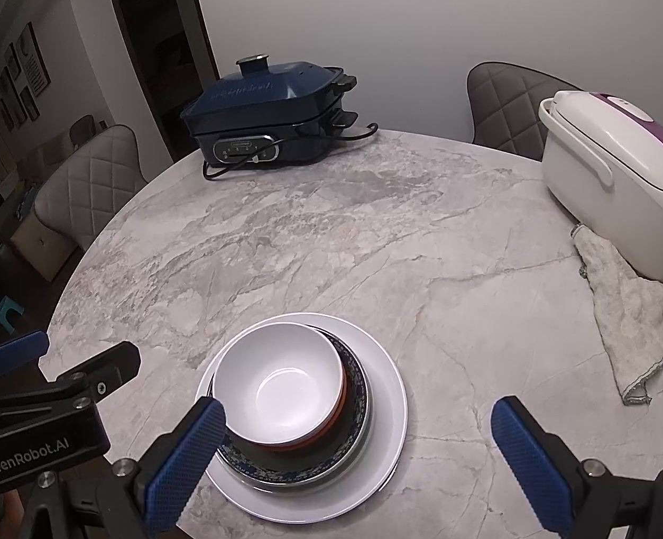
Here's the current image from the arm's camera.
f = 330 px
Q1. How far does the grey cloth seen at column 626, row 310 lie from the point of view of this shot (cm)? Tell me briefly.
A1. About 28.8 centimeters from the camera.

Q2. Check whether the distance from the camera to pixel column 162, row 155 exceeds 300 centimeters.
A2. no

Q3. From where this photo was taken, how far away is pixel column 227, row 509 (cm)? Tell me briefly.
A3. 24.9 centimeters, roughly.

Q4. Distance from camera to pixel column 608, row 220: does it exceed 70 centimeters?
A4. no

Q5. What's the camera's distance to pixel column 338, row 484 (cm)? Tell me briefly.
A5. Approximately 24.4 centimeters.

Q6. Find the depth of pixel column 549, row 80. Use cm. Tell me briefly.
A6. It's about 61.8 centimeters away.

Q7. Quick one: depth of pixel column 622, row 286 (cm)? Tell me briefly.
A7. It's 30.6 centimeters away.

Q8. Less than 20 centimeters between the lens and pixel column 611, row 405?
A8. no

